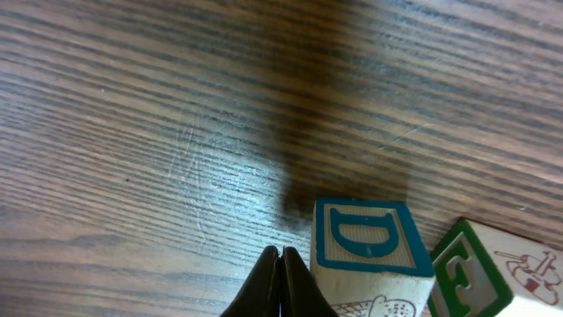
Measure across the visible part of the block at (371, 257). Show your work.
Real size ≈ 3.2 cm
Endpoints: (311, 257), (429, 257)
Apparent size = 429 - 311 = 118 px
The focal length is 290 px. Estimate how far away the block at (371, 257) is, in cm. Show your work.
Distance = focal length × real size / apparent size = 290 × 3.2 / 118 = 7.9 cm
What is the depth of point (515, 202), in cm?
8.9
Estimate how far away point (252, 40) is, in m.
0.074
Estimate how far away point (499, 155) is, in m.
0.082
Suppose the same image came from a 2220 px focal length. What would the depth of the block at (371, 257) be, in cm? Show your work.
Distance = focal length × real size / apparent size = 2220 × 3.2 / 118 = 60.2 cm
